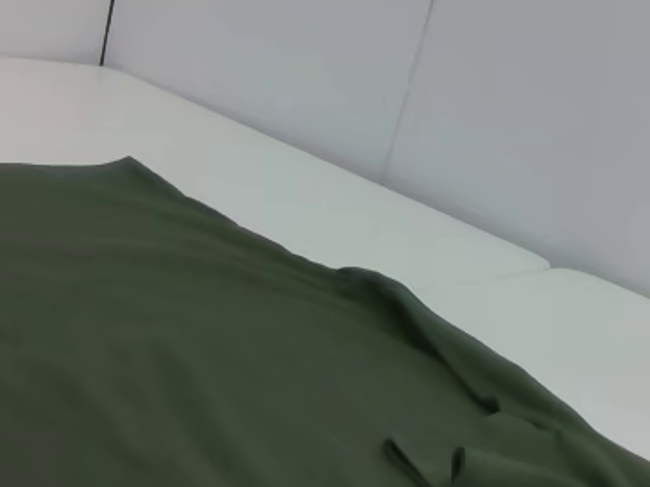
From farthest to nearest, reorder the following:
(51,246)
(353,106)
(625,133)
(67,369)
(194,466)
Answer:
1. (353,106)
2. (625,133)
3. (51,246)
4. (67,369)
5. (194,466)

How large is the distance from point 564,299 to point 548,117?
19.4cm

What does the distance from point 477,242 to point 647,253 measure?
13.6 centimetres

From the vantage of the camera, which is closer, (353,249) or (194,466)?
(194,466)

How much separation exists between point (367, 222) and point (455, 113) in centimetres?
16.9

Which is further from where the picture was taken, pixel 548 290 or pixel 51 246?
pixel 548 290

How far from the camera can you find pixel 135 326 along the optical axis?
21.30 inches

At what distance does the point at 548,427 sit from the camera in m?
0.52

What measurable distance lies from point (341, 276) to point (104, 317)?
185mm

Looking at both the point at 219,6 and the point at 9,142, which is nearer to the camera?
the point at 9,142

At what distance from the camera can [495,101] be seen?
3.168 ft

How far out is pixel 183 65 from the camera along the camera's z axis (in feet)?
3.86

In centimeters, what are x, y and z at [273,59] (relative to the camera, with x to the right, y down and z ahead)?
(-5.2, -18.4, 110.7)

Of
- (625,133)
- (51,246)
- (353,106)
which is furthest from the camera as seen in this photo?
(353,106)

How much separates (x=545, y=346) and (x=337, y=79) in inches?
17.77

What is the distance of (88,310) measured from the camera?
0.55m

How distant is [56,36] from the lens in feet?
3.85

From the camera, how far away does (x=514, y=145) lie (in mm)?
957

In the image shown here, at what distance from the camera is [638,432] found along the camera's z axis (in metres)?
0.59

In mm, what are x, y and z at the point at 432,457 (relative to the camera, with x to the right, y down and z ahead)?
(48, 95, 480)

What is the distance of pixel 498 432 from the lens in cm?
51.4

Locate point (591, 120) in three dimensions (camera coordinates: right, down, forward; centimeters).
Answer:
(22.0, -10.1, 91.4)

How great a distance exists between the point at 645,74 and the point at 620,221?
11.9 cm
